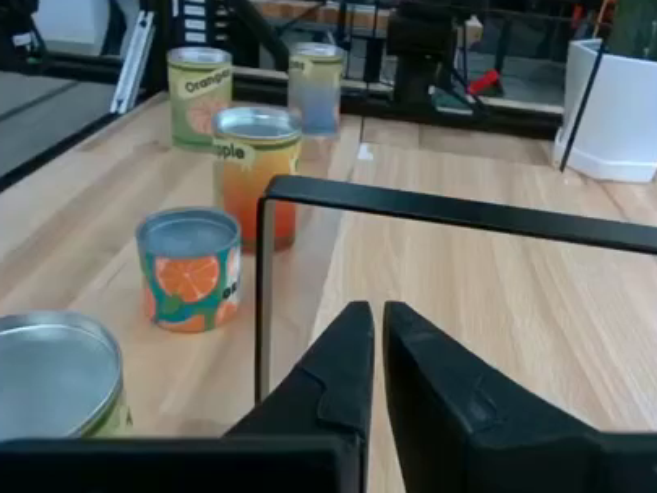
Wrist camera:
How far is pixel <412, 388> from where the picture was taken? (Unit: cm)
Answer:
About 8.0 centimetres.
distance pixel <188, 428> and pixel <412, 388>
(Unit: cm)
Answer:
About 20.5 centimetres.
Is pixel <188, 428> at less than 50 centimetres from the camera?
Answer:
Yes.
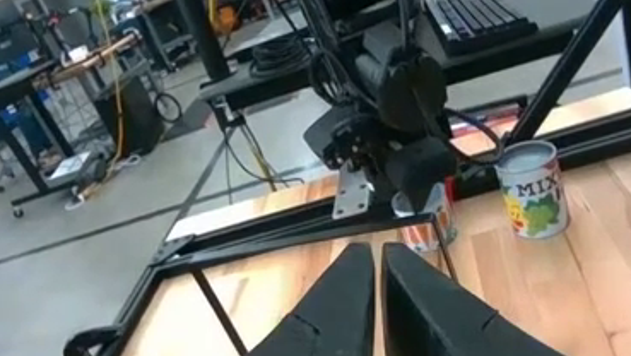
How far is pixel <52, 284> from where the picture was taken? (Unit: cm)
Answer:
About 315.3 centimetres.
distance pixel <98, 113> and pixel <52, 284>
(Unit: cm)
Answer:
About 197.5 centimetres.
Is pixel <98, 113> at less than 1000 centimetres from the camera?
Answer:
Yes.
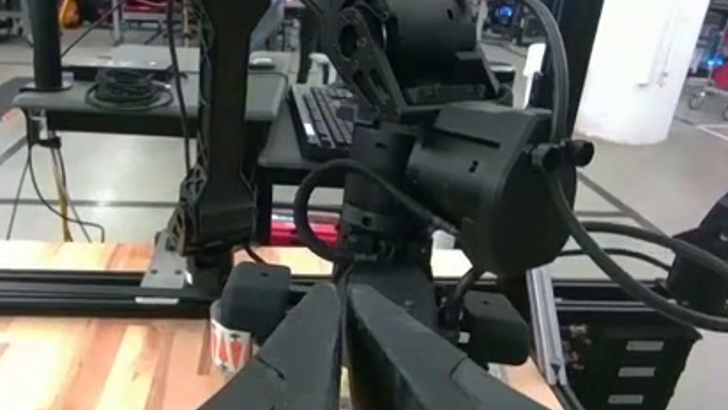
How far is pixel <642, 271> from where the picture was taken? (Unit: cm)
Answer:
About 89.7 centimetres.
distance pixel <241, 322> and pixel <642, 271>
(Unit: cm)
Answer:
About 72.9 centimetres.
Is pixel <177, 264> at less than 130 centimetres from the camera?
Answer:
Yes.
